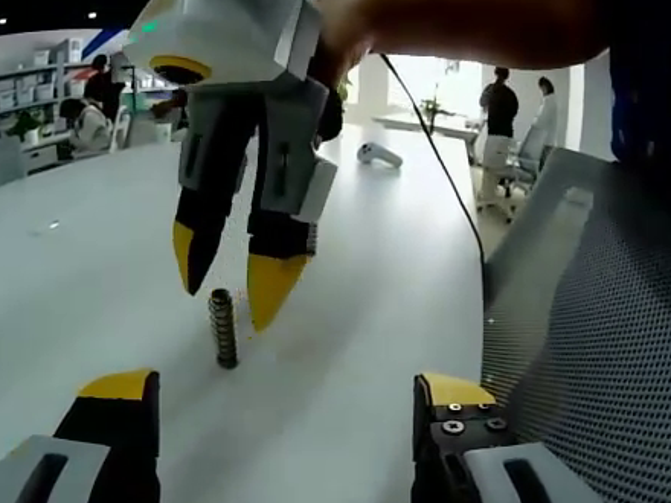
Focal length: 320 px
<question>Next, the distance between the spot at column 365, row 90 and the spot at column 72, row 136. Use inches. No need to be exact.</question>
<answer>169 inches.</answer>
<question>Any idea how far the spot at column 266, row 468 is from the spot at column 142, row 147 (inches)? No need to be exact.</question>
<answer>50 inches.</answer>
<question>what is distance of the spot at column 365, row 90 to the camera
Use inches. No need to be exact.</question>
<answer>188 inches.</answer>
